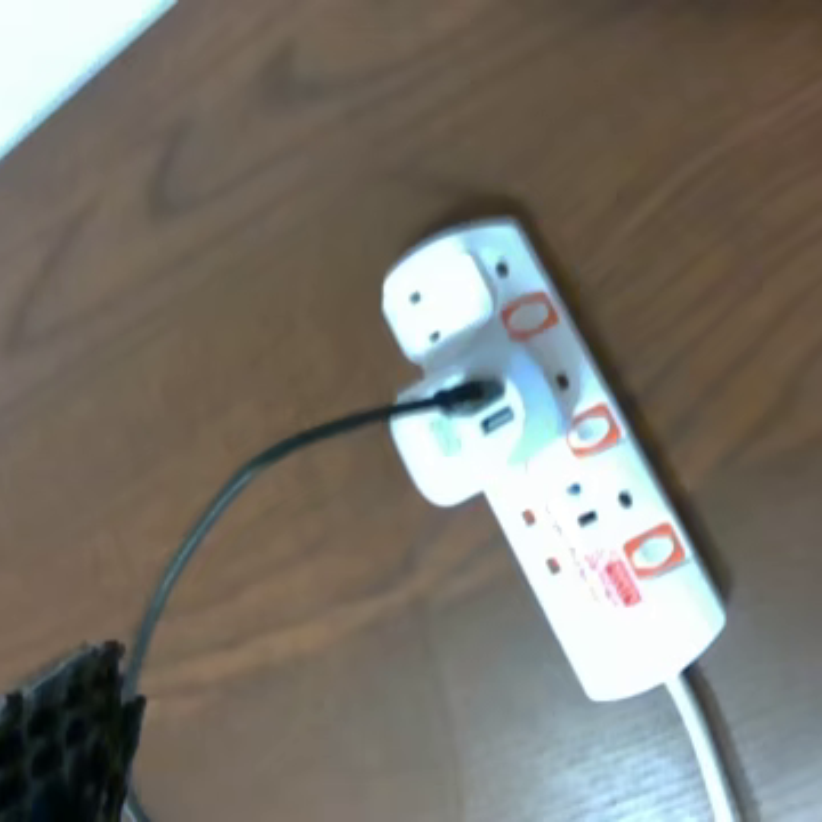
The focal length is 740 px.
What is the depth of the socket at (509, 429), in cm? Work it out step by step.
Actual size ≈ 20.8 cm
Edge pixels: (412, 250), (649, 688)
Apparent size = sqrt((649 - 412)^2 + (688 - 250)^2) = 498 px
Distance = focal length * actual size / apparent size = 740 * 20.8 / 498 = 30.9 cm
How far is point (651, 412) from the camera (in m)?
0.320
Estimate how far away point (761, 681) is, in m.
0.306
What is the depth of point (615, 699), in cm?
32.6
